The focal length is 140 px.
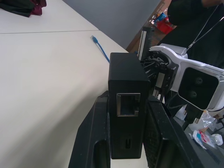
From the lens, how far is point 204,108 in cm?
14.1

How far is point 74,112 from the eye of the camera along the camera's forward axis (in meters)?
0.216

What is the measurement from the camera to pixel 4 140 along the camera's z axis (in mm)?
139

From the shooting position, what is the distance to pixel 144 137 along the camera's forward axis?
0.079 m

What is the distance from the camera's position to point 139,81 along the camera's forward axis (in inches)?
2.72

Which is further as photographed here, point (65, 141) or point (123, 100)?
point (65, 141)

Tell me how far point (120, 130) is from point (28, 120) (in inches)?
5.52

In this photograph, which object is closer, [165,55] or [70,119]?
[165,55]

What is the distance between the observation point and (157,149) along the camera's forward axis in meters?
0.061

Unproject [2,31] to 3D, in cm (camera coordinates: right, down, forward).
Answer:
(-20.9, -10.1, 25.9)

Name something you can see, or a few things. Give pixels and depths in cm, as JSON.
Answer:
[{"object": "box", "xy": [126, 80], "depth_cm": 6.9}]

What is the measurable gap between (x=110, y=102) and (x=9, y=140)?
0.135 m

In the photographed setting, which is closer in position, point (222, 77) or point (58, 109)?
point (222, 77)

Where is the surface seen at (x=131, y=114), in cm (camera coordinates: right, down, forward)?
(1.0, 1.6, 7.5)

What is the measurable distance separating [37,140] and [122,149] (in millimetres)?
120

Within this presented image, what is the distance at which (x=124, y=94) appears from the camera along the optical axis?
0.235 ft

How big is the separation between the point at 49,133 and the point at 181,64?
0.584ft

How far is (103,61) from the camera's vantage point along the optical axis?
0.417m
